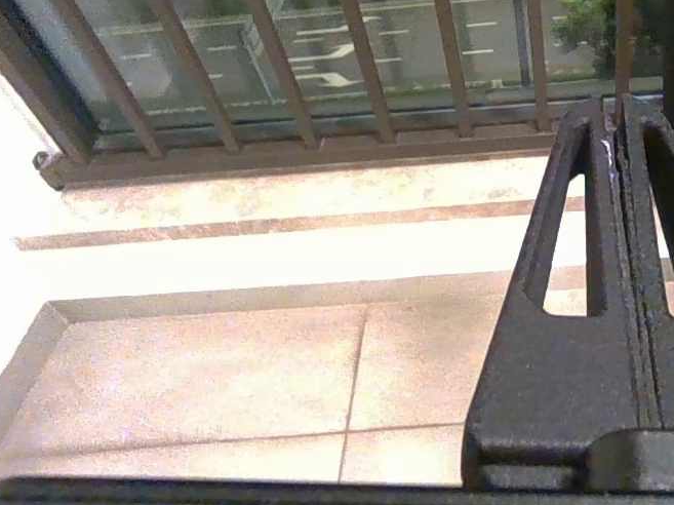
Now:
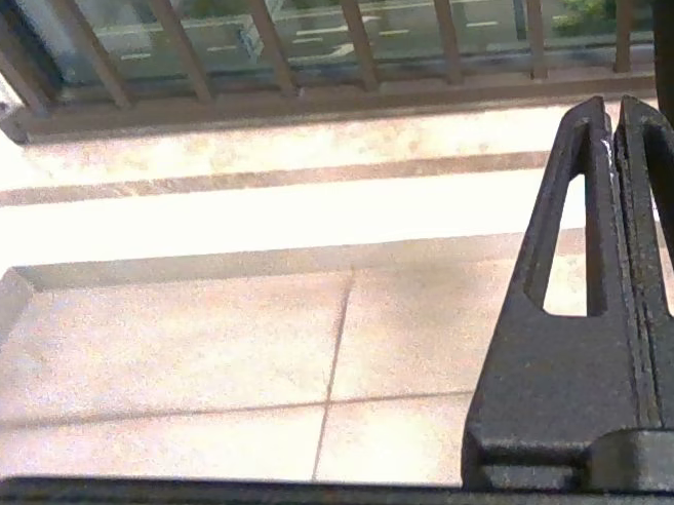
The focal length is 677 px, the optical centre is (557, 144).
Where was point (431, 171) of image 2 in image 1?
[443, 217]
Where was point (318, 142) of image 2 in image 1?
[338, 189]
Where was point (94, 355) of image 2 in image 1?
[127, 385]
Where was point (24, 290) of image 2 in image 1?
[59, 323]
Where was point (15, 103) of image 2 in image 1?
[55, 152]
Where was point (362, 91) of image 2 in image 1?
[379, 142]
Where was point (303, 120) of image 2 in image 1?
[323, 168]
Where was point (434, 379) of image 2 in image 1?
[446, 409]
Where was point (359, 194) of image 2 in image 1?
[375, 236]
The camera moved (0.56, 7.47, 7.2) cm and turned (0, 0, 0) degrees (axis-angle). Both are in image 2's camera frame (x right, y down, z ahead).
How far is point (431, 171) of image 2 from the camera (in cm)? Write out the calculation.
In image 1: (443, 217)
Lens distortion: small
With the camera's turn undone = (443, 217) rotated by (0, 0, 0) degrees = (443, 217)
Shift in y = 217 − 171 = 46 px
Pixels from centre = 217 − 144 = 73 px
Depth = (focal length × move down − pixels from centre × move ahead) ÷ shift = (677 × 7.47 − 73 × 7.2) ÷ 46 = (5057.19 − 525.6) ÷ 46 = 4531.59 ÷ 46 = 98.5 cm
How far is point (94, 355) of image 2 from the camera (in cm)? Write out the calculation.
In image 1: (127, 385)
Lens distortion: too large to triangulate
Depth by eye ≈ 104.6 cm
